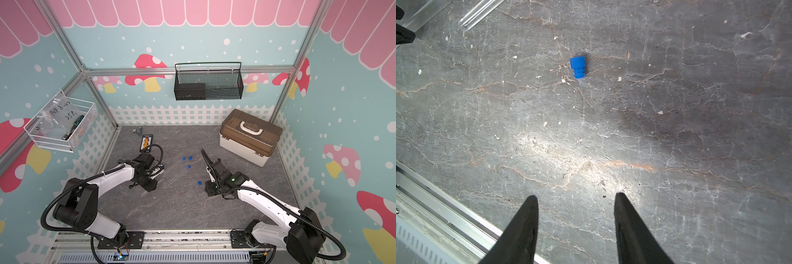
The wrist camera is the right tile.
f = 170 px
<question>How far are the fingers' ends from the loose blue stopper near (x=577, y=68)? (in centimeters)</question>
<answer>13.0 centimetres.</answer>
